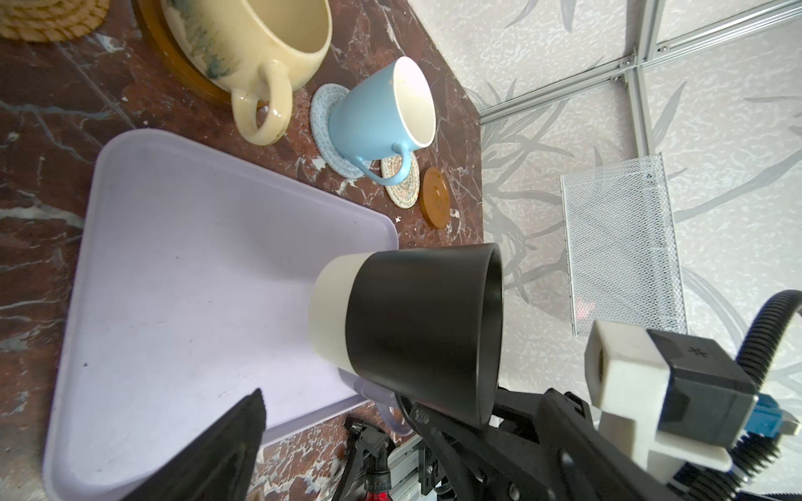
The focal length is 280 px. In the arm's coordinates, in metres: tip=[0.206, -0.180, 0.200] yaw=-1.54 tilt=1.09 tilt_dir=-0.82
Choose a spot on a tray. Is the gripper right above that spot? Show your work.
Tray: pixel (210, 242)
Going straight down, the gripper lands at: (175, 353)
Offset right in the picture ≈ 0.014 m
Offset up in the picture ≈ 0.077 m
Picture right, in the arm's axes = (cos(yaw), sin(yaw)) = (cos(-1.54), sin(-1.54)) = (0.031, -1.000)
Picture up, in the arm's axes = (-sin(yaw), cos(yaw)) = (1.000, 0.031)
Move = offset right × picture right + offset up × picture up = 0.014 × (0.031, -1.000) + 0.077 × (1.000, 0.031) = (0.077, -0.012) m
New position = tip + move = (0.206, -0.180) + (0.077, -0.012) = (0.283, -0.192) m
Length of the move = √(0.077² + (-0.012)²) = 0.078 m
Lined up (within 0.02 m)? 0.078 ≥ 0.02, so no
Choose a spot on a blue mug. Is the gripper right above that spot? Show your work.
Blue mug: pixel (382, 119)
Going straight down, the gripper lands at: (175, 353)
Offset right in the picture ≈ 0.117 m
Offset up in the picture ≈ 0.197 m
Picture right, in the arm's axes = (cos(yaw), sin(yaw)) = (cos(-1.54), sin(-1.54)) = (0.031, -1.000)
Picture up, in the arm's axes = (-sin(yaw), cos(yaw)) = (1.000, 0.031)
Move = offset right × picture right + offset up × picture up = 0.117 × (0.031, -1.000) + 0.197 × (1.000, 0.031) = (0.201, -0.111) m
New position = tip + move = (0.206, -0.180) + (0.201, -0.111) = (0.407, -0.291) m
Length of the move = √(0.201² + (-0.111)²) = 0.230 m
Lined up (within 0.02 m)? 0.230 ≥ 0.02, so no
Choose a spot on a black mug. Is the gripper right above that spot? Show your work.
Black mug: pixel (407, 310)
Going straight down, the gripper lands at: (175, 353)
Offset right in the picture ≈ 0.032 m
Offset up in the picture ≈ 0.029 m
Picture right, in the arm's axes = (cos(yaw), sin(yaw)) = (cos(-1.54), sin(-1.54)) = (0.031, -1.000)
Picture up, in the arm's axes = (-sin(yaw), cos(yaw)) = (1.000, 0.031)
Move = offset right × picture right + offset up × picture up = 0.032 × (0.031, -1.000) + 0.029 × (1.000, 0.031) = (0.030, -0.031) m
New position = tip + move = (0.206, -0.180) + (0.030, -0.031) = (0.236, -0.211) m
Length of the move = √(0.030² + (-0.031)²) = 0.043 m
Lined up (within 0.02 m)? 0.043 ≥ 0.02, so no
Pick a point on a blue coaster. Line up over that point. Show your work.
Blue coaster: pixel (330, 94)
Going straight down, the gripper lands at: (175, 353)
Offset right in the picture ≈ 0.123 m
Offset up in the picture ≈ 0.260 m
Picture right, in the arm's axes = (cos(yaw), sin(yaw)) = (cos(-1.54), sin(-1.54)) = (0.031, -1.000)
Picture up, in the arm's axes = (-sin(yaw), cos(yaw)) = (1.000, 0.031)
Move = offset right × picture right + offset up × picture up = 0.123 × (0.031, -1.000) + 0.260 × (1.000, 0.031) = (0.264, -0.115) m
New position = tip + move = (0.206, -0.180) + (0.264, -0.115) = (0.470, -0.295) m
Length of the move = √(0.264² + (-0.115)²) = 0.288 m
Lined up already (within 0.02 m)? 0.288 ≥ 0.02, so no
